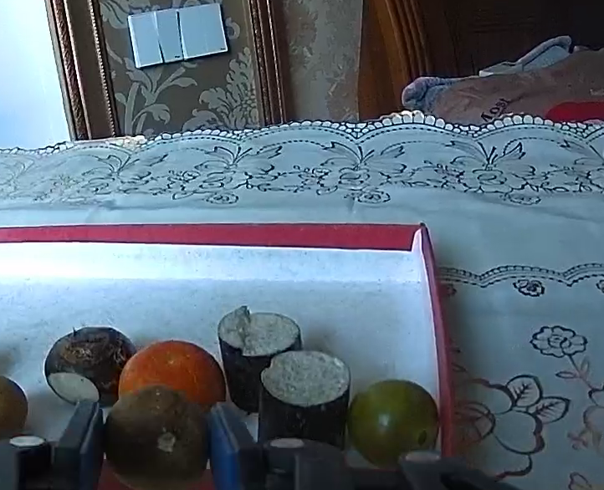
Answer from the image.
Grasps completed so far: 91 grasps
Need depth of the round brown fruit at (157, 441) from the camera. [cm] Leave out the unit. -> 12.7
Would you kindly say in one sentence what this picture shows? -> The picture shows a gripper holding a round brown item among various pieces of produce in a red-edged white tray on a floral tablecloth.
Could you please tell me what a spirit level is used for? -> A spirit level is used to check whether a surface is perfectly horizontal or vertical.
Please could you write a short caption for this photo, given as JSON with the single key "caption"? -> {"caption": "A gripper picking up a round brown item from a tray of produce"}
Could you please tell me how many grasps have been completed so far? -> 91 grasps
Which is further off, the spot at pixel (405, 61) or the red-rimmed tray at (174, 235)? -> spot at pixel (405, 61)
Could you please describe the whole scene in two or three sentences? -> A gripper holds a round brown item above a white tray with a red rim, which also contains an orange fruit, a green fruit, two dark-skinned cut pieces with pale tops and other round produce. The tray rests on a pale tablecloth with a floral pattern and a scalloped edge. Behind it are patterned wallpaper, a white panel of switches and some dark wood.
